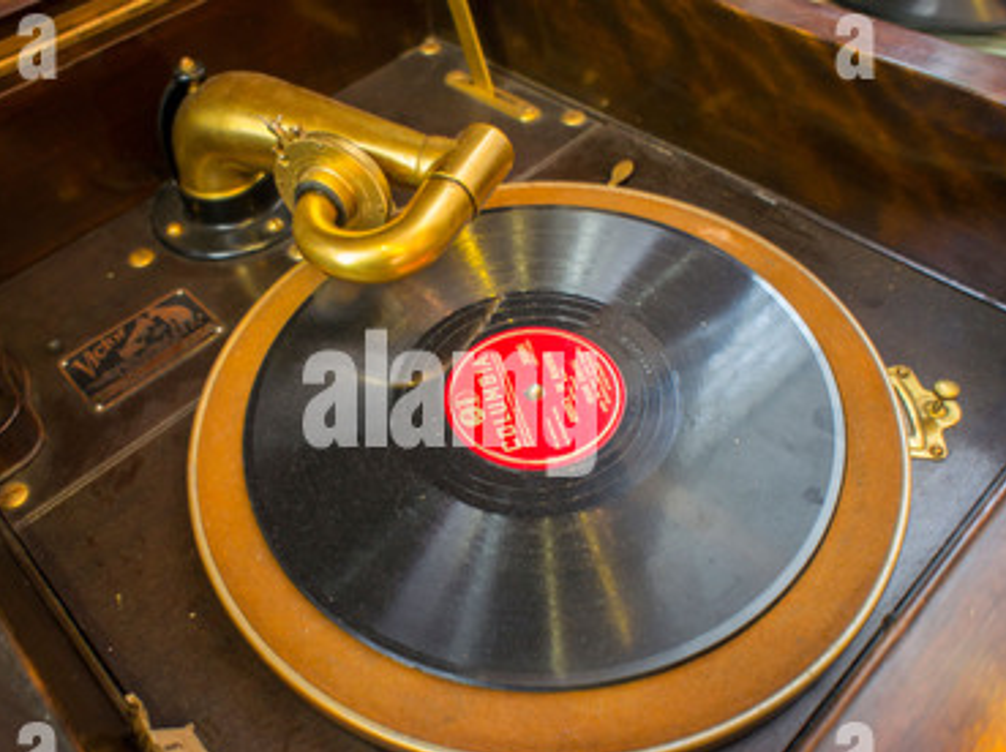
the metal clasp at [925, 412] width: 0.025 meters
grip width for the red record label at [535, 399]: 0.078 meters
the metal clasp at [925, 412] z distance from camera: 0.439 meters
